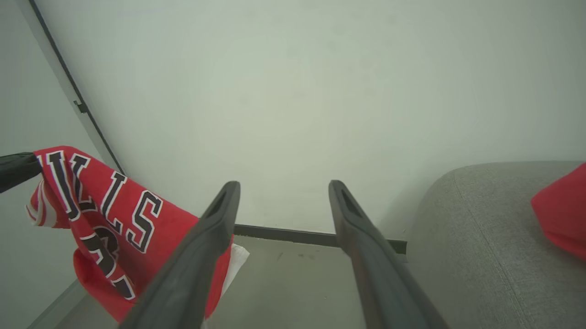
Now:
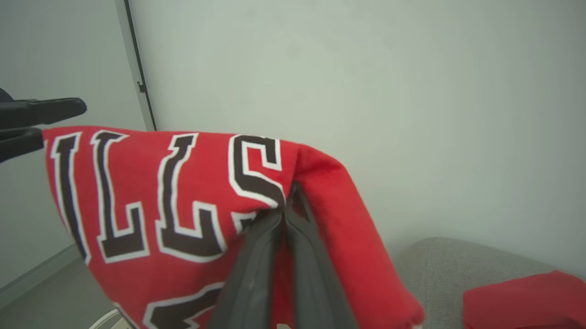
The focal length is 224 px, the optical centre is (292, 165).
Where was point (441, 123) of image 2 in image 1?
[446, 46]
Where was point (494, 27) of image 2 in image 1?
out of view
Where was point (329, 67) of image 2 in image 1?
[306, 29]
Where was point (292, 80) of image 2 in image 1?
[270, 59]
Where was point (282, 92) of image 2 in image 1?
[263, 77]
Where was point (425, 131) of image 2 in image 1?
[432, 61]
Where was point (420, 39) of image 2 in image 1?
out of view
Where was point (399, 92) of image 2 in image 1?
[390, 29]
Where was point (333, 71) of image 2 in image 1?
[311, 33]
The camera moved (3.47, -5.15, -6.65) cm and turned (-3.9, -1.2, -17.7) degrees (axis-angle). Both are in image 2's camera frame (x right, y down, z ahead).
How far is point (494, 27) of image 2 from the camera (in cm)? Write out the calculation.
Match in image 1: out of view, so can't triangulate
Depth by eye ≈ 30.0 cm
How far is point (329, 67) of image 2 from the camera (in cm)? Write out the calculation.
Match in image 1: (306, 29)
Lens distortion: small
Without the rotation = (306, 29) rotated by (3.9, 1.2, 17.7) degrees = (356, 19)
Parallax in y = 19 - 67 = -48 px
Pixels from centre = 19 - 165 = -146 px
Depth = (focal length * move down - pixels from centre * move ahead) / parallax = (224 * (-5.15) - (-146) * (-6.65)) / (-48) = (-1153.6 - 970.9) / (-48) = -2124.5 / (-48) = 44.3 cm
